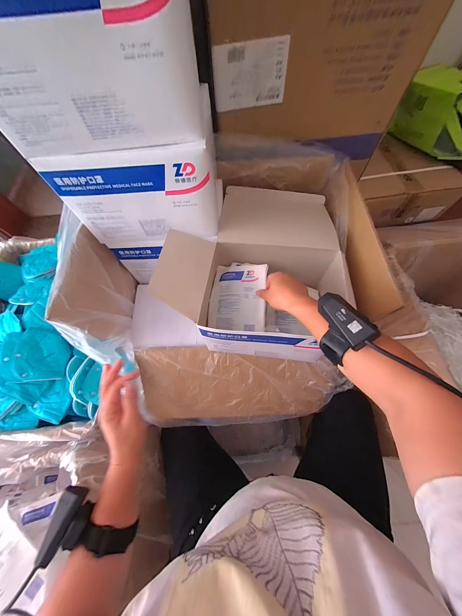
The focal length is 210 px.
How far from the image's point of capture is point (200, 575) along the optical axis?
20.7 cm

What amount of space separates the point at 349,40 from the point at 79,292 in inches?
26.72

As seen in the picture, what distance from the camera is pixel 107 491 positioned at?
29.0 cm

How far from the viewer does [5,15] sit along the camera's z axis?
196mm

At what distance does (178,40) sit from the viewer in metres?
0.226

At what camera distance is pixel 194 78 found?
264 mm

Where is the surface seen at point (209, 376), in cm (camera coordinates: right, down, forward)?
(-5.6, 17.4, 54.3)

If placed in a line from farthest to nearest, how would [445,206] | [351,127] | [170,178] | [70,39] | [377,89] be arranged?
1. [445,206]
2. [351,127]
3. [377,89]
4. [170,178]
5. [70,39]

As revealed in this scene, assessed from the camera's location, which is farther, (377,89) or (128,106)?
(377,89)

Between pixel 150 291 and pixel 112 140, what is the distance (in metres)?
0.222

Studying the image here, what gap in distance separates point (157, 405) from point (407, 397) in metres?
0.535

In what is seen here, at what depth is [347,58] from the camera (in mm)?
399

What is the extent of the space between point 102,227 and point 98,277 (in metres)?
0.106

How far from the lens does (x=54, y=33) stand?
209mm

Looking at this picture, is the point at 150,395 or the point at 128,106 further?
the point at 150,395

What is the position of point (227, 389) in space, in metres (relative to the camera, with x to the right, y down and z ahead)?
(-0.010, 0.211, 0.555)

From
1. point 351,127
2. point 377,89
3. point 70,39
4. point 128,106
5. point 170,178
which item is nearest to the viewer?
point 70,39

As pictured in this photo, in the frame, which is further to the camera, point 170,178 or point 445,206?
point 445,206

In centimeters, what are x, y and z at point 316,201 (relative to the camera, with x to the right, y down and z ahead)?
(22.1, -27.6, 55.2)

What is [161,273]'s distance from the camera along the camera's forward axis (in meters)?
0.393

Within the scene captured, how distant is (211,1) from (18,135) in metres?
0.356

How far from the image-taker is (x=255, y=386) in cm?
55.7

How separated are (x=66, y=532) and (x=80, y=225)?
48.3cm
